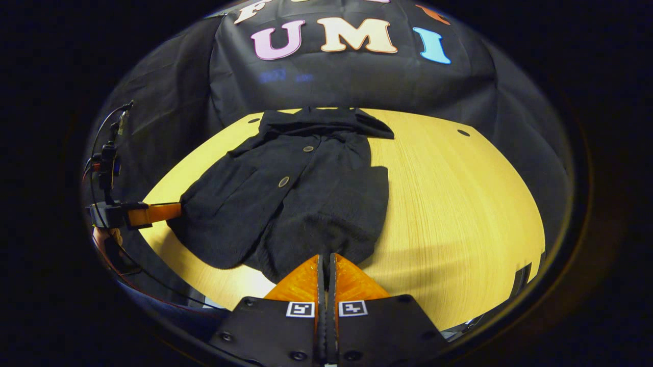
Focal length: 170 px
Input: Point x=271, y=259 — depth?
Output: That's 17cm.
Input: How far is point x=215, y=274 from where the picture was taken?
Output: It's roughly 16cm from the lens.
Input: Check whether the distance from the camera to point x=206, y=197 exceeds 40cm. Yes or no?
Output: No
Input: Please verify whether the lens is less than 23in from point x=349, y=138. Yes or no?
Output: Yes
